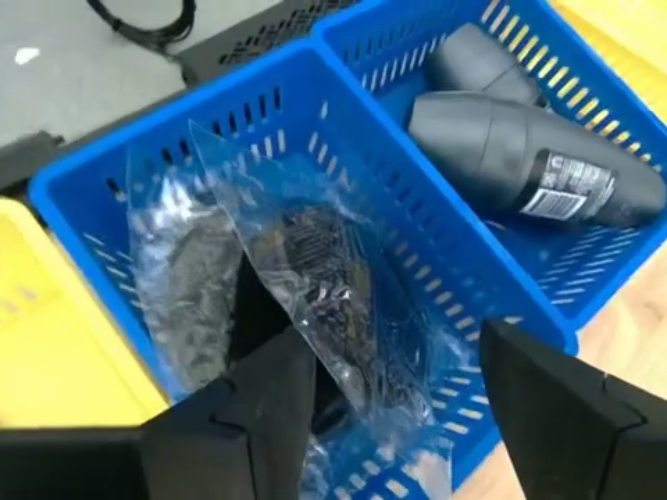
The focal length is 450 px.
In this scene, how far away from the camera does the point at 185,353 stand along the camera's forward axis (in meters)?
0.129

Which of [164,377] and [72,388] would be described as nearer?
[164,377]

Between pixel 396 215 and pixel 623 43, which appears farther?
pixel 623 43

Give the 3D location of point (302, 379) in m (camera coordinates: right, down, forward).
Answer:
(-0.006, 0.025, 0.088)

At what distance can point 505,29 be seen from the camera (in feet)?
0.709

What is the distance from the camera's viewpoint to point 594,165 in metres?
0.173

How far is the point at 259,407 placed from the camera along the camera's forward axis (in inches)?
2.57

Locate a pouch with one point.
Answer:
[309, 284]

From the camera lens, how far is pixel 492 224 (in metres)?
0.215

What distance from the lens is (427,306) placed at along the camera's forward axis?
195 mm

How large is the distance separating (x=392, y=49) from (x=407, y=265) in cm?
10.2

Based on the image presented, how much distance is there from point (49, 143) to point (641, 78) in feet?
2.011

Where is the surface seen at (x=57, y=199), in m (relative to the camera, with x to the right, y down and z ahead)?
(-0.085, -0.016, 0.141)

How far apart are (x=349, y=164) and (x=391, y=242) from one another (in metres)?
0.038

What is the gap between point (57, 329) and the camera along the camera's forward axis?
175 millimetres

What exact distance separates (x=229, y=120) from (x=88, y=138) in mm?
60

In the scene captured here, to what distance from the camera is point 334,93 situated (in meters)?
0.174

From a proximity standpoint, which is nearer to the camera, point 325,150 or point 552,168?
point 552,168
